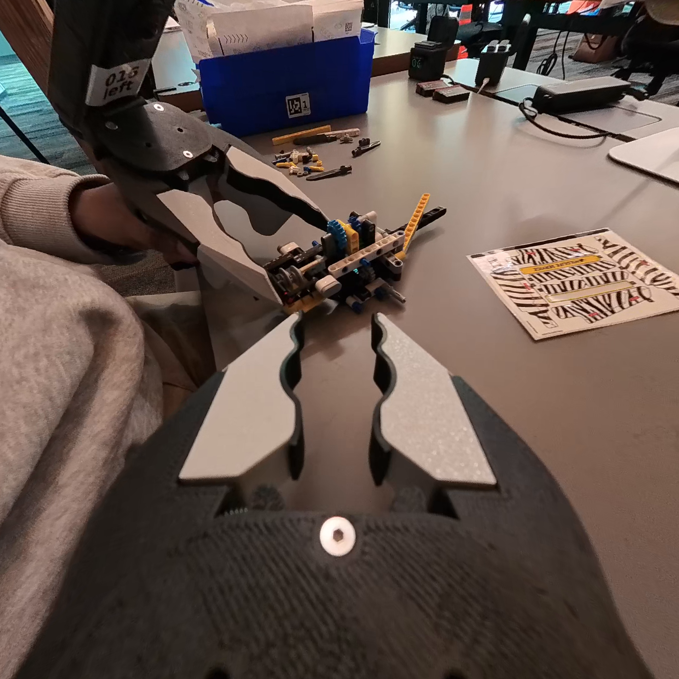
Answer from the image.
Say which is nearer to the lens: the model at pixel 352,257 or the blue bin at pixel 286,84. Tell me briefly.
I'd say the model.
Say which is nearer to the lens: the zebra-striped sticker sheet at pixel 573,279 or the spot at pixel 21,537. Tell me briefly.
I'd say the spot at pixel 21,537.
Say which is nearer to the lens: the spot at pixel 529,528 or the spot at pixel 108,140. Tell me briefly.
I'd say the spot at pixel 529,528.
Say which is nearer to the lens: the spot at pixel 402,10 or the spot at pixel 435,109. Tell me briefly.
I'd say the spot at pixel 435,109.
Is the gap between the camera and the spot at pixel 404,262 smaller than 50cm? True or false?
True.
